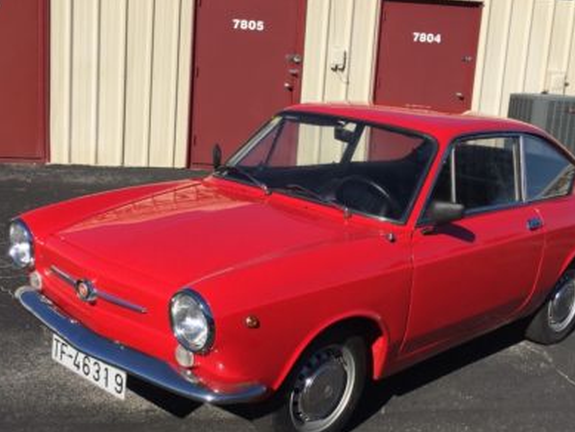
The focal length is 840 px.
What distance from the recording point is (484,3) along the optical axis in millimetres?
11862

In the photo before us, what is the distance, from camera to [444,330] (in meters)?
4.29

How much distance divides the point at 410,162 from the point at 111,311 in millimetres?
1748

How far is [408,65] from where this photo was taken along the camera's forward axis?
11745 mm

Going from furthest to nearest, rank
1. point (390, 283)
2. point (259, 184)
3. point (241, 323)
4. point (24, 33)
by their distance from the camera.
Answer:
1. point (24, 33)
2. point (259, 184)
3. point (390, 283)
4. point (241, 323)

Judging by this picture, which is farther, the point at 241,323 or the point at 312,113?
the point at 312,113

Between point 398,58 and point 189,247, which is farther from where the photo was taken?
point 398,58

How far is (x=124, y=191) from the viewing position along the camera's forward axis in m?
4.75

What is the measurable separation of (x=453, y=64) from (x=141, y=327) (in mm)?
9370

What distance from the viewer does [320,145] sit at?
4.81 metres

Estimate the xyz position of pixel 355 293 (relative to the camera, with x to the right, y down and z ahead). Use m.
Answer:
(0.30, 0.34, 3.64)

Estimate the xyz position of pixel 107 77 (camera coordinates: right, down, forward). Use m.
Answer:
(-2.30, -1.76, 10.67)

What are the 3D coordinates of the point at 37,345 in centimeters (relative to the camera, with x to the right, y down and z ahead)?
(-148, 76, 490)

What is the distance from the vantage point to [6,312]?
17.8 ft

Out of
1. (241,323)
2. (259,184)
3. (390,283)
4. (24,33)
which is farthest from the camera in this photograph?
(24,33)

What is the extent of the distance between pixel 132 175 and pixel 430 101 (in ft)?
14.5

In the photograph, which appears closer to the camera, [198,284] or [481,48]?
[198,284]

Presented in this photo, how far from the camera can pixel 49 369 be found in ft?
15.0

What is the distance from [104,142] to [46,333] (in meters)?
6.08

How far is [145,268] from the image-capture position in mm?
3499

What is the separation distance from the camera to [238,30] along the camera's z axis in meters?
11.1

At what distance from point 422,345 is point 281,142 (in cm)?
145

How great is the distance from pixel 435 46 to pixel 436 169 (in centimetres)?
795
